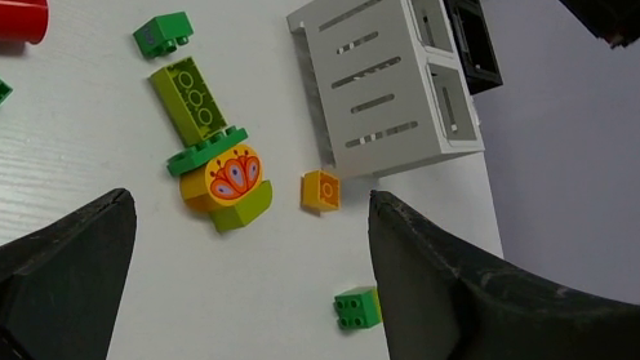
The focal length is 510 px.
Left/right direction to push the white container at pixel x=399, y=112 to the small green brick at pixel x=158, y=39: left.
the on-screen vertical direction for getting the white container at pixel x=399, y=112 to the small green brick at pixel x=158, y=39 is up
